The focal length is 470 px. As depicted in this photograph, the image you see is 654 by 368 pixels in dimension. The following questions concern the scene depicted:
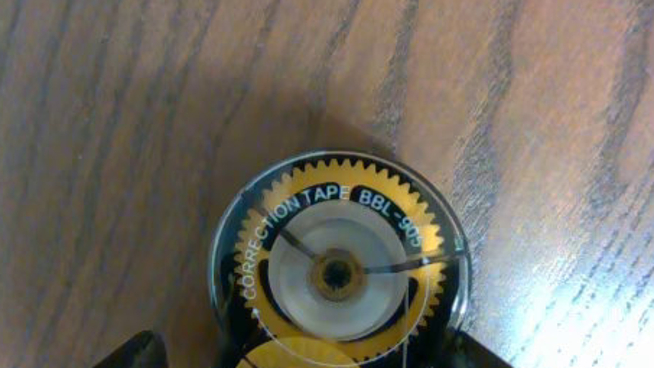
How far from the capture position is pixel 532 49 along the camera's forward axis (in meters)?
0.092

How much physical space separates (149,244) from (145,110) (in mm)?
29

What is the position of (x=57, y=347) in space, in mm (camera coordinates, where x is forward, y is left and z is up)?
(102, 61, -37)

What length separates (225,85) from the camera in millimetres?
96

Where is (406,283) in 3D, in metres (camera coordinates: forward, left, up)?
(0.085, -0.014, -0.018)

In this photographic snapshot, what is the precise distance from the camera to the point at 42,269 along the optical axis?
100 mm

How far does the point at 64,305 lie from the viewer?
101 mm

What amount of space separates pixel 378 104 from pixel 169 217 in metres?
0.050

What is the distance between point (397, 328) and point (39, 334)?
80 millimetres

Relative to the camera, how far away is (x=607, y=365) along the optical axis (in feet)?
0.315

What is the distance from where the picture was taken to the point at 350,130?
0.095 metres

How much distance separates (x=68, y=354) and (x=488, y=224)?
9.6 cm

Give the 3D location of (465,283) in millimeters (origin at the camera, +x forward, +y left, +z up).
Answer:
(88, -26, -19)

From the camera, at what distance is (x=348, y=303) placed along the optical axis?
0.085 m

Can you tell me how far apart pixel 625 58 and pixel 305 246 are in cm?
7.0

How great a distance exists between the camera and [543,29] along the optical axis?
92mm

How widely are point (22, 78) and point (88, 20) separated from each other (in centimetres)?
2.0

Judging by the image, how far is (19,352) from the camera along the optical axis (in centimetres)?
10.2
